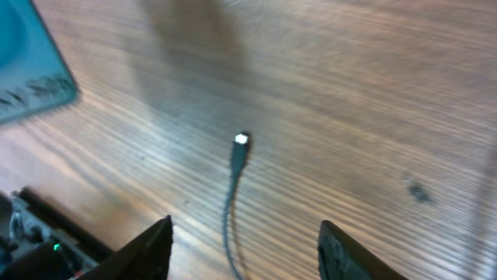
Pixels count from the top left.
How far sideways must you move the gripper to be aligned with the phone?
left by 113 mm
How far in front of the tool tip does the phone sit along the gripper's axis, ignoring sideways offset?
63 mm
